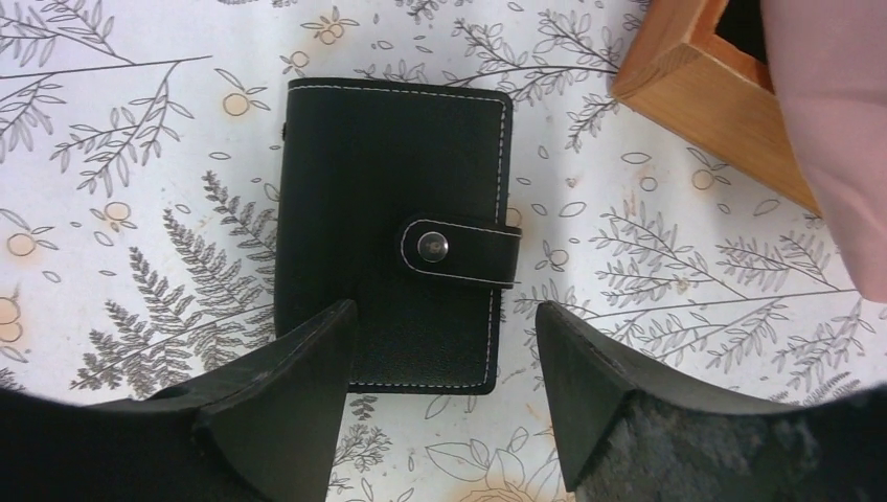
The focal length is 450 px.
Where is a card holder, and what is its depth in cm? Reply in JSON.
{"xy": [395, 237], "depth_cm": 14.4}
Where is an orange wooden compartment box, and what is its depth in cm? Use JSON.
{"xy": [691, 83], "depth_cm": 13.8}
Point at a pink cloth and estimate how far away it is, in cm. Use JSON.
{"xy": [826, 33], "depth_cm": 10.8}
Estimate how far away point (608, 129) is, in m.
0.171
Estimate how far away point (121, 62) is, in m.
0.155
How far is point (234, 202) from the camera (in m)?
0.161
